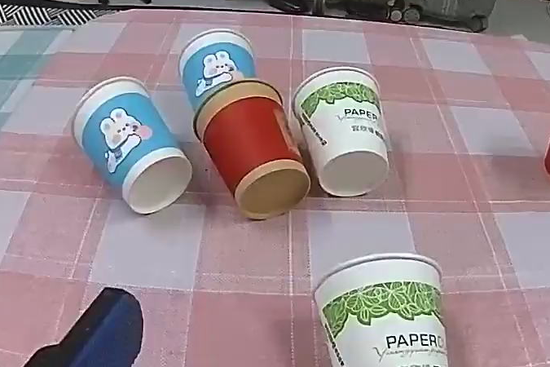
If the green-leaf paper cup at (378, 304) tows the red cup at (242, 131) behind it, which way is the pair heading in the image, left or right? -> right
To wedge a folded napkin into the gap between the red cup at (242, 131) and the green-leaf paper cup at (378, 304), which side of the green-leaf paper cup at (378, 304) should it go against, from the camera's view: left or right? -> left
